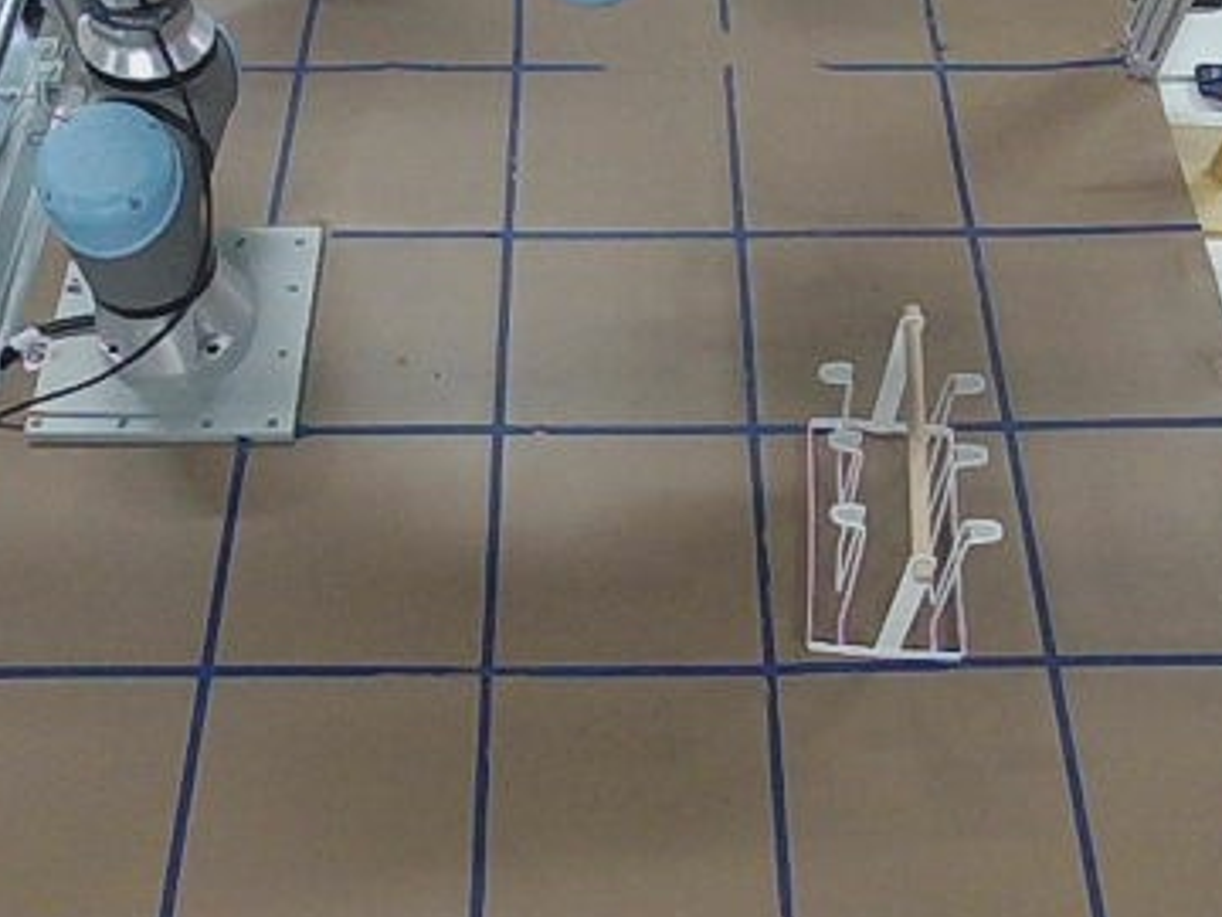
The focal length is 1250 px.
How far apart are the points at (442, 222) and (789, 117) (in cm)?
40.1
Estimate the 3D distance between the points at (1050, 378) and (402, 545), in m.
0.632
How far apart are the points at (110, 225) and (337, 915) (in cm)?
58.2
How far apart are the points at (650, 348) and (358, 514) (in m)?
0.324
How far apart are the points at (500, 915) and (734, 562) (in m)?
0.358
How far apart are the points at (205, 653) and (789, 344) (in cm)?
61.2
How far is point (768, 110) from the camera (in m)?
1.391
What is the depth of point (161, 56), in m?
1.062
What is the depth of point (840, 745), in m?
1.026
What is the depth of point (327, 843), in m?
0.992
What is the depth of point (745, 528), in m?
1.126
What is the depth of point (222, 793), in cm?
101.2
